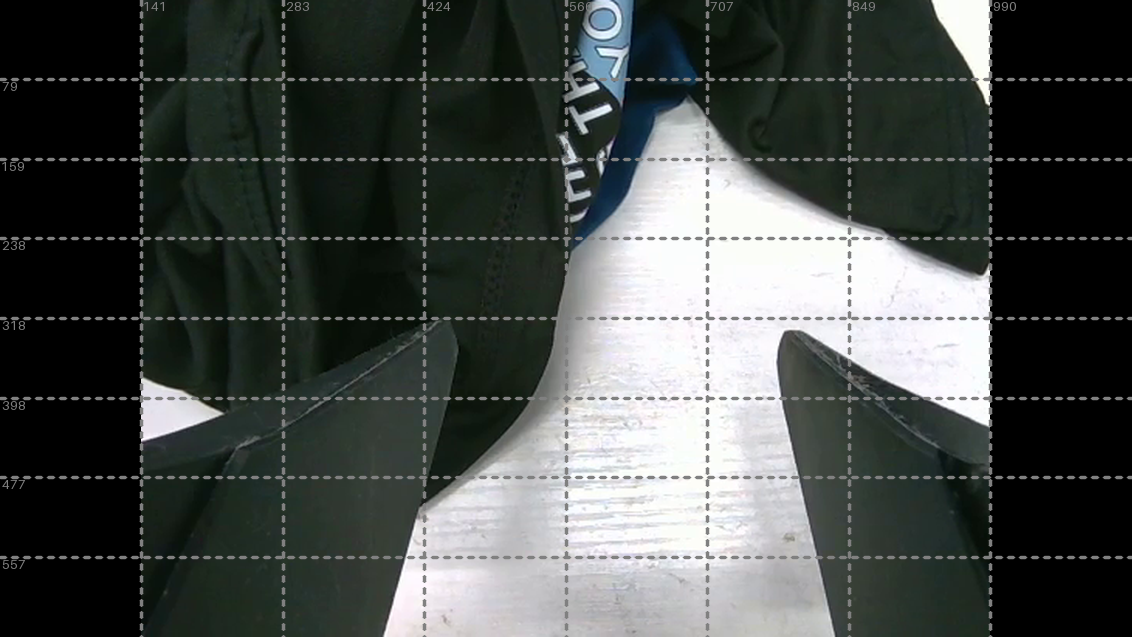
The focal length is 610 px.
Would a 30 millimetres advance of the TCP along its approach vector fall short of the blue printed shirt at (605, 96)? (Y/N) Y
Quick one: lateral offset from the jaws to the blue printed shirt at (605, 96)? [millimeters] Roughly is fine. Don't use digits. Five millimetres to the left
